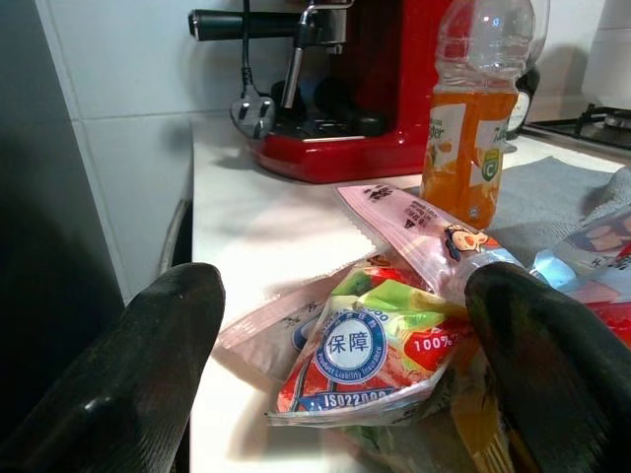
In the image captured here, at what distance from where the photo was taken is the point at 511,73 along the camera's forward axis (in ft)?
0.76

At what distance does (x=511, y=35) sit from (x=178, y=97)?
1.453 ft

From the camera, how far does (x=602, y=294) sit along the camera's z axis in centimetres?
10.0

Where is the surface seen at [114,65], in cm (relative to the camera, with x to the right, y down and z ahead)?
(-25.7, -21.7, 51.0)

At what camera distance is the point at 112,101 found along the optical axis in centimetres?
52.6

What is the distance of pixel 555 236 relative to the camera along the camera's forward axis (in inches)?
10.25

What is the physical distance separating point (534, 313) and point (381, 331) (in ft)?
0.13

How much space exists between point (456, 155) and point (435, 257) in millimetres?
160

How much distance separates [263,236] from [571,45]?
2.151ft

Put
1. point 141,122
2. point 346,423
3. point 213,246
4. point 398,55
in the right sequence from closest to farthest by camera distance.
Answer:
point 346,423 < point 213,246 < point 398,55 < point 141,122

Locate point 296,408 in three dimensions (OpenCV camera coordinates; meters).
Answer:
(-0.005, 0.043, 0.101)

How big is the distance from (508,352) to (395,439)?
0.159 ft

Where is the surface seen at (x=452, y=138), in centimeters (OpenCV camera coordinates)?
(8.5, -6.2, 25.4)

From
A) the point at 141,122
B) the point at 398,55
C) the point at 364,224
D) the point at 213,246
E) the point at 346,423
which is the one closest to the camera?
the point at 346,423

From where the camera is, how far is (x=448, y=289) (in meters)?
0.11

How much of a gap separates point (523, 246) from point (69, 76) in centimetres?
54.6

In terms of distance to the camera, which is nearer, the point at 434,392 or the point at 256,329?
the point at 434,392

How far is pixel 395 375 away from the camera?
0.10 m

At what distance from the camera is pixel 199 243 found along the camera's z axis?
0.28 m

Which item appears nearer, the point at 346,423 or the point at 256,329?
the point at 346,423

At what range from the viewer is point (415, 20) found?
0.36 meters

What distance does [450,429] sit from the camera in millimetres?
107
